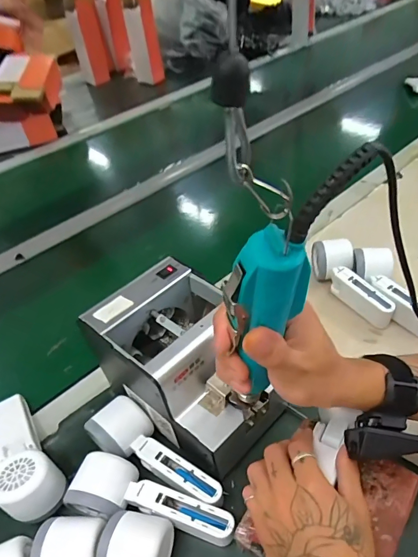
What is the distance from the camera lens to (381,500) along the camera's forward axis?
0.328 meters

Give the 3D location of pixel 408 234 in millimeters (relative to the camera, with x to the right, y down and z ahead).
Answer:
(344, -69, 675)

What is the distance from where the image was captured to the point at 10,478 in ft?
1.242

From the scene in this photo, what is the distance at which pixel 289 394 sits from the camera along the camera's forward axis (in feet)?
0.962

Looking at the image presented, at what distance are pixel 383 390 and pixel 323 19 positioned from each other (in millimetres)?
1965

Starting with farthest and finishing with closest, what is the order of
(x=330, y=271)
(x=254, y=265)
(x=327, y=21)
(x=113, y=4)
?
1. (x=327, y=21)
2. (x=113, y=4)
3. (x=330, y=271)
4. (x=254, y=265)

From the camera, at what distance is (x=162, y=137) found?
1491mm

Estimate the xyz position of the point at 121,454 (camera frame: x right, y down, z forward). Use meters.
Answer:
(-0.089, 0.186, 0.400)

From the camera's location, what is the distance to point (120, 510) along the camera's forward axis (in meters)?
0.358

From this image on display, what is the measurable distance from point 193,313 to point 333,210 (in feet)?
1.379

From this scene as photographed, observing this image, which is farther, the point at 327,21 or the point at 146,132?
the point at 327,21

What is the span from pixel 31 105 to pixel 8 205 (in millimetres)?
254

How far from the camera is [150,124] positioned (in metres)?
1.463

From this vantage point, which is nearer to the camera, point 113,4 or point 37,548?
point 37,548

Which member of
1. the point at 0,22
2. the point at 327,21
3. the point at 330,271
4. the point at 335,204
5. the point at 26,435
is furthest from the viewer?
the point at 327,21

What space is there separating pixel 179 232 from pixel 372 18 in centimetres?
199.1

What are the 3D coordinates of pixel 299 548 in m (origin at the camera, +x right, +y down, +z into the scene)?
(0.069, 0.207, 0.266)

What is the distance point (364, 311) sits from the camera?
547 mm

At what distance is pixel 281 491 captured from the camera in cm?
29.8

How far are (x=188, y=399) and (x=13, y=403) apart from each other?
232 mm

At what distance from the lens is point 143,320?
0.423 m

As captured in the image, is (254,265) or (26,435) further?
(26,435)

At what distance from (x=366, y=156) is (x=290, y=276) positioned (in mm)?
70
